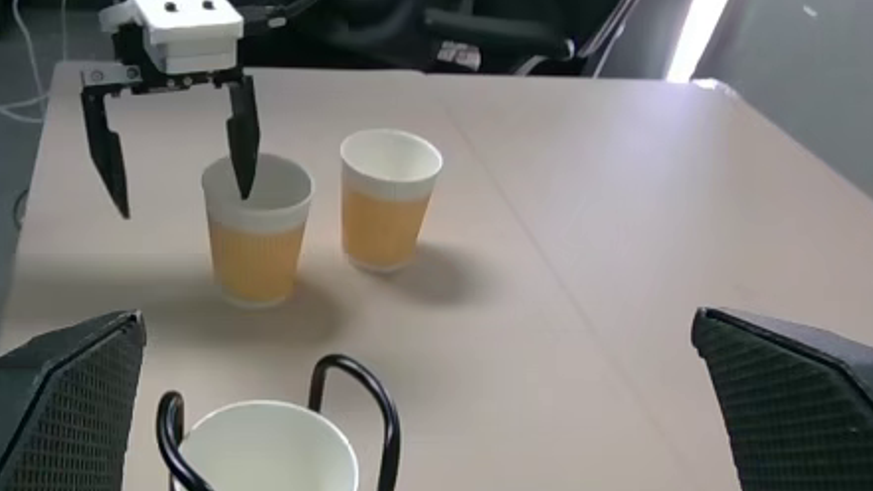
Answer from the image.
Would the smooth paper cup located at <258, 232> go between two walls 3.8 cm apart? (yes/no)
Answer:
No.
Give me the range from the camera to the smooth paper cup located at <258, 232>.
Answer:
18.8 in.
